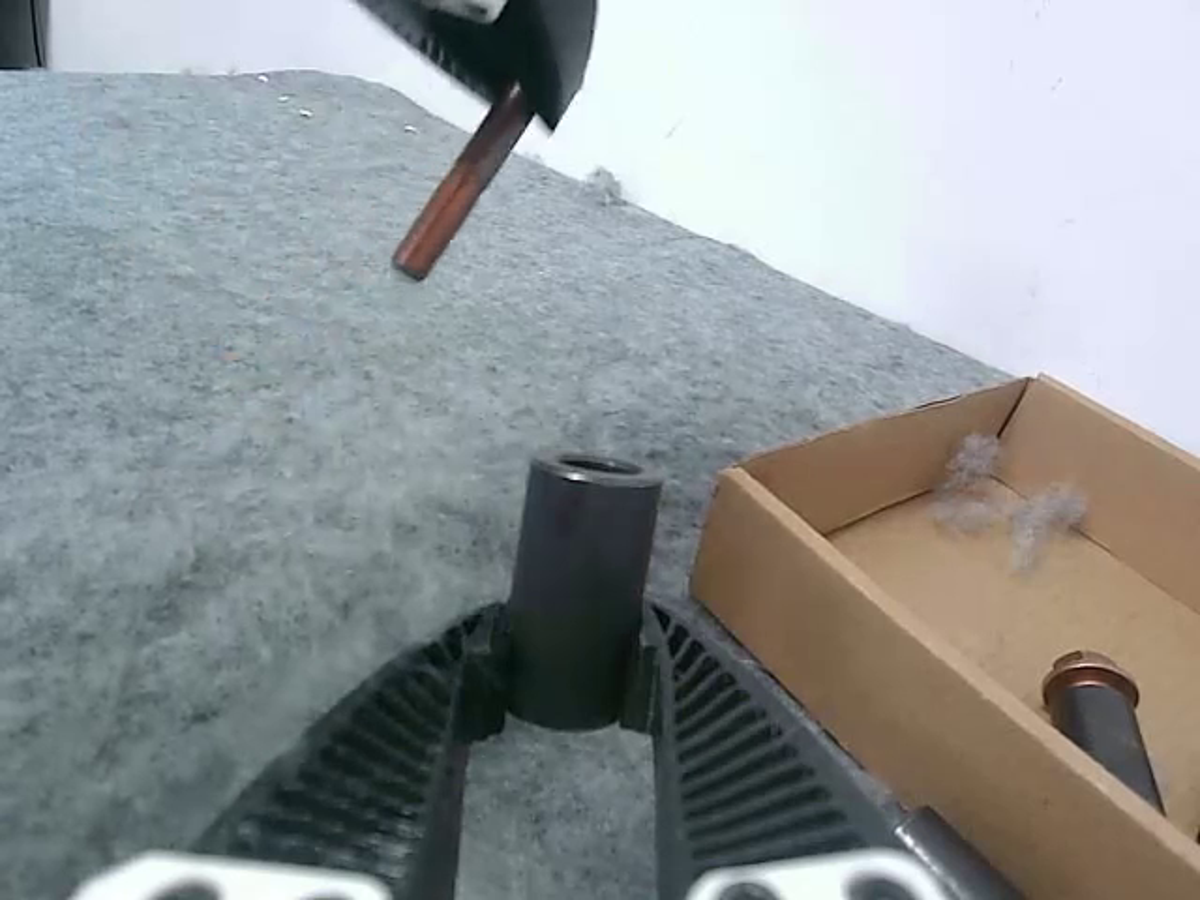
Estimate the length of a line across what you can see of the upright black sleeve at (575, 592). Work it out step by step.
Physical size ≈ 1.9 cm
Edge pixels: (512, 583), (642, 602)
Size in the image = √((642 − 512)² + (602 − 583)²) = 131 px
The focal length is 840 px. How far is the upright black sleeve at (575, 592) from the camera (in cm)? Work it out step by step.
Depth = focal length × physical size / size in the image = 840 × 1.9 / 131 = 12.2 cm
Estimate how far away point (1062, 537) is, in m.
0.32
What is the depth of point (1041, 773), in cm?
16.8
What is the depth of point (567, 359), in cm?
35.9
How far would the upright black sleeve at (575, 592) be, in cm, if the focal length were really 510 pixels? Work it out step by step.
Depth = focal length × physical size / size in the image = 510 × 1.9 / 131 = 7.4 cm
